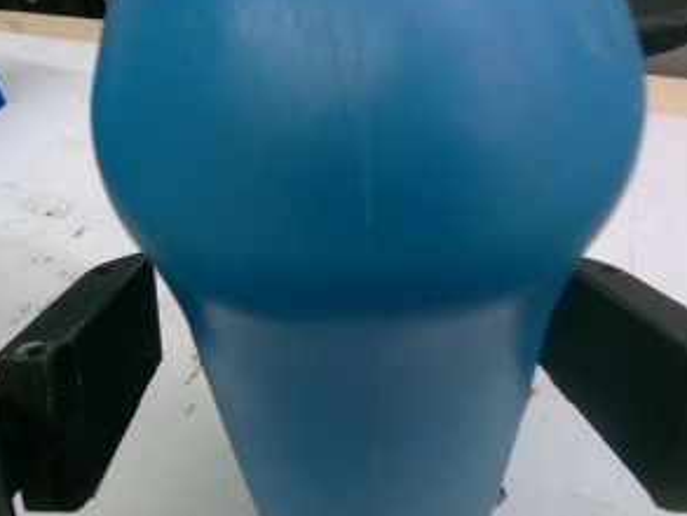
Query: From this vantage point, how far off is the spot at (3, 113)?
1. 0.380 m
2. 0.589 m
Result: 1. 0.380 m
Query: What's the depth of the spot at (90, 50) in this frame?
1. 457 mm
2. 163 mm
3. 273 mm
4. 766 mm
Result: 1. 457 mm
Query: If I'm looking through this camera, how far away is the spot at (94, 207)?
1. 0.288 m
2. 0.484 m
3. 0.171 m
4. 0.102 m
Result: 1. 0.288 m
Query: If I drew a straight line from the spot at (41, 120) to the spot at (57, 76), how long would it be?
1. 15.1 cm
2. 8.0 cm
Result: 2. 8.0 cm
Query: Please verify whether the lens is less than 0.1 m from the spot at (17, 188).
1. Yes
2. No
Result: 2. No
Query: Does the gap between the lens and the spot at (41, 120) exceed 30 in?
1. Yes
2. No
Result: 2. No
